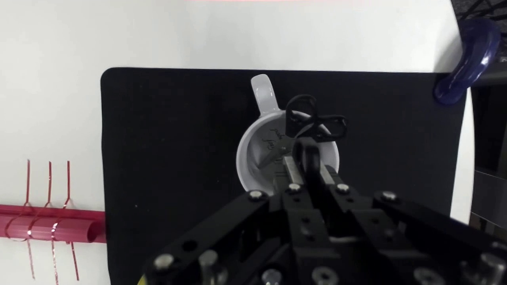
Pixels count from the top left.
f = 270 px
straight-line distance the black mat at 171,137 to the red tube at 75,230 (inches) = 6.4
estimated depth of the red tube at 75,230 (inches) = 13.1
